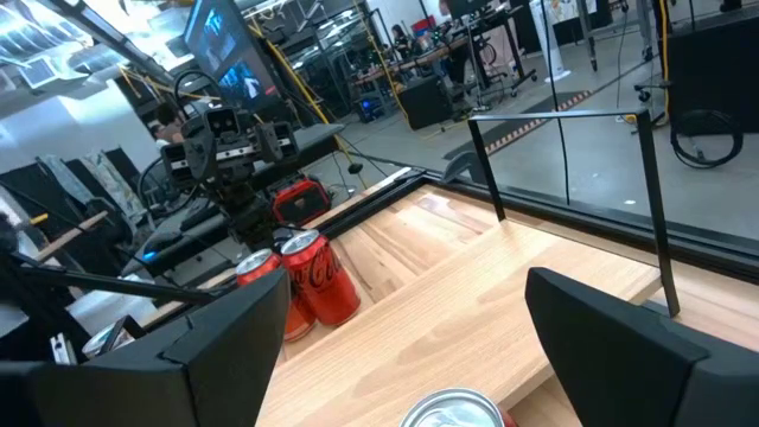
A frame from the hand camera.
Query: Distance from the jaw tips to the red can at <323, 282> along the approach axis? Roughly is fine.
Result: Looks like 33 centimeters.
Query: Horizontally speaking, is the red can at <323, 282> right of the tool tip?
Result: no
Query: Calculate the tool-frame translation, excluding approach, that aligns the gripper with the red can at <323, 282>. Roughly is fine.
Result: Go 8 centimeters left and 20 centimeters down.
